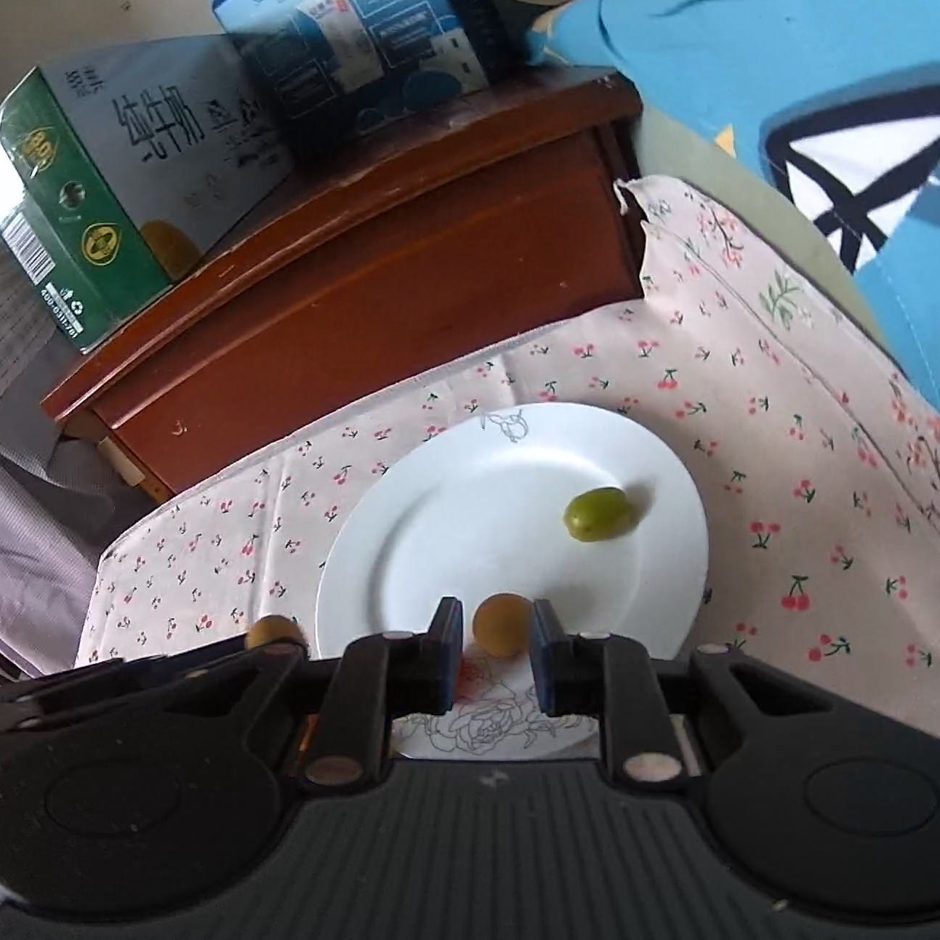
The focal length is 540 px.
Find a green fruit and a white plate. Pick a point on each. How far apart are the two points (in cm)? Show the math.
Green fruit: pixel (598, 515), depth ≈ 23.9 cm
White plate: pixel (464, 517), depth ≈ 29.6 cm
Gap in the image plane ≈ 6.3 cm
Depth gap = 29.6 - 23.9 = 5.7 cm
Straight-line distance = √(gap in the image plane² + depth gap²) = √(6.3² + 5.7²) = 8.5 cm
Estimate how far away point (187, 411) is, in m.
0.373
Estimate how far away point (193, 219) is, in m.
0.315
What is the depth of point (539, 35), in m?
0.345
